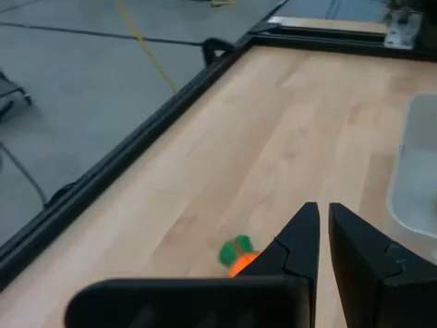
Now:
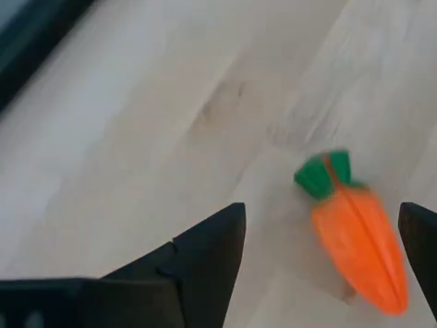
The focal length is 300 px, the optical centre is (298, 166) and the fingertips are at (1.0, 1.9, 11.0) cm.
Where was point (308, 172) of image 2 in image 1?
[223, 251]
